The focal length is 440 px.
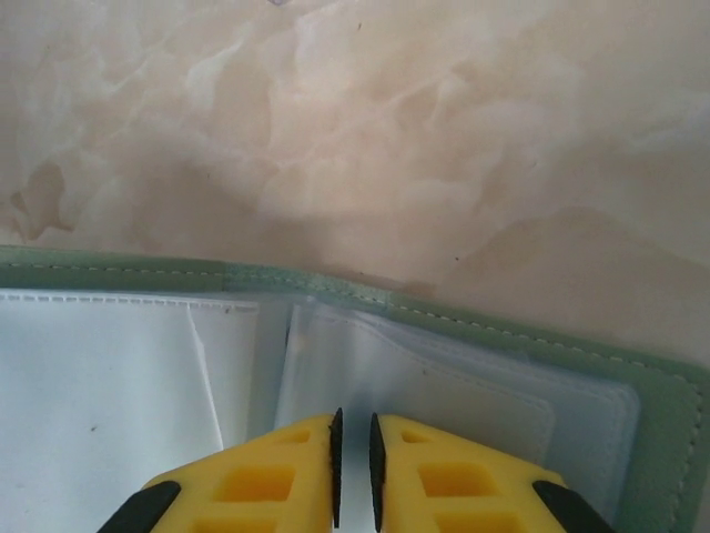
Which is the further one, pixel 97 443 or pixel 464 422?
pixel 97 443

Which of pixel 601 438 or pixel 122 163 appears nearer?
pixel 601 438

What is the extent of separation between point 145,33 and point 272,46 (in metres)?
0.050

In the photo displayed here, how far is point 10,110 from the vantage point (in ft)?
0.561

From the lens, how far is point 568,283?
0.079 metres

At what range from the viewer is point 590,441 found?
7.8 cm

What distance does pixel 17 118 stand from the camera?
0.554ft

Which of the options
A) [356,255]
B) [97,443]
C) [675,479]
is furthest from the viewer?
[97,443]

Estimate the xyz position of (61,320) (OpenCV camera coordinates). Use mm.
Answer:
(-81, 14, 120)

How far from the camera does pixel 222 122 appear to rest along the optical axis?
0.117 meters

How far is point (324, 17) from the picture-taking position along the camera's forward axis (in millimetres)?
100

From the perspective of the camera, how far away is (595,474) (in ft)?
0.255

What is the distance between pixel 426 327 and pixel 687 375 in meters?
0.045

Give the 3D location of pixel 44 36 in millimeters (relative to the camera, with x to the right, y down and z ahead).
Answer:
(-112, -85, 156)

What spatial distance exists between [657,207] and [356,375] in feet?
0.220

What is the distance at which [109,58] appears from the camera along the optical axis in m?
0.139

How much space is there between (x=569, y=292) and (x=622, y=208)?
0.055 feet

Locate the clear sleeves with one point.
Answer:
(444, 389)
